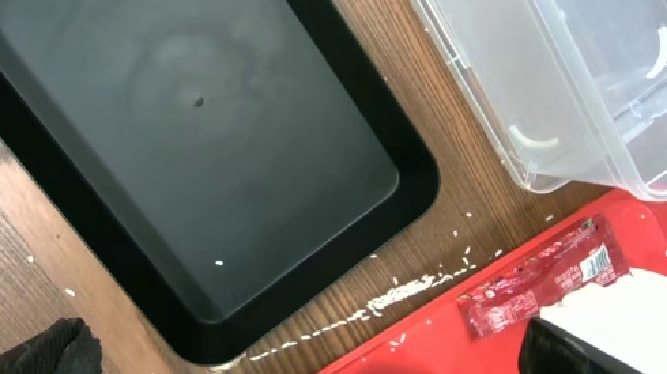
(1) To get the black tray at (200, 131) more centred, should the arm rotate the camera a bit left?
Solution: Yes.
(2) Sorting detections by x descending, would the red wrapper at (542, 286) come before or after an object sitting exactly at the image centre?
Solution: Before.
